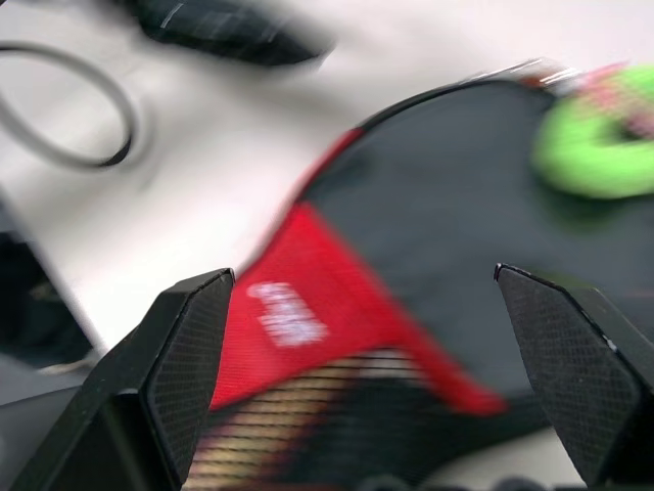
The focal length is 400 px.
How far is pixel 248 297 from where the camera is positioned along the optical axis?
193 millimetres

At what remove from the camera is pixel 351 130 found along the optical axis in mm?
235

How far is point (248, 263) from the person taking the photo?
225 millimetres

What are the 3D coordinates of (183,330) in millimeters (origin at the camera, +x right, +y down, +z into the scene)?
(-25, 15, 71)

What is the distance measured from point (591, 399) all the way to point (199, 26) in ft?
0.556

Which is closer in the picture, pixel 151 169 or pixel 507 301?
pixel 507 301

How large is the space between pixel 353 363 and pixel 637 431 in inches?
4.85

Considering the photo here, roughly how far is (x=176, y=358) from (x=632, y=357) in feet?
0.238

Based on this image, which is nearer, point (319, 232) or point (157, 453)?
point (157, 453)

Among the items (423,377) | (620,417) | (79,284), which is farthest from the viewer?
(79,284)

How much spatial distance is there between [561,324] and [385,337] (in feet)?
0.346

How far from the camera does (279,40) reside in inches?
5.96

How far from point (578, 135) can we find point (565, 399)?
0.166 m

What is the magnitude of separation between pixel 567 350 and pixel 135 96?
0.312 metres

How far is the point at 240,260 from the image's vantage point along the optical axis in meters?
0.226

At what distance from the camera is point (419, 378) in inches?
6.68

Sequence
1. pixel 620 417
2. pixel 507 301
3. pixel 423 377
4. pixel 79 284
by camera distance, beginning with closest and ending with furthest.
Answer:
1. pixel 620 417
2. pixel 507 301
3. pixel 423 377
4. pixel 79 284

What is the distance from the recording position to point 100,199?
0.259m

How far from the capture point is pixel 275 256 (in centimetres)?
20.1

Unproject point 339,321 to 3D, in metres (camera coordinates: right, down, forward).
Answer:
(0.007, 0.035, 0.181)

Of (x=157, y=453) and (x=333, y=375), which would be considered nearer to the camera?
(x=157, y=453)

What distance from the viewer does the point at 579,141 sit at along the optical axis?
194mm

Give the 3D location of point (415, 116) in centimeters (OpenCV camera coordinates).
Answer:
(5.3, -7.4, 23.3)
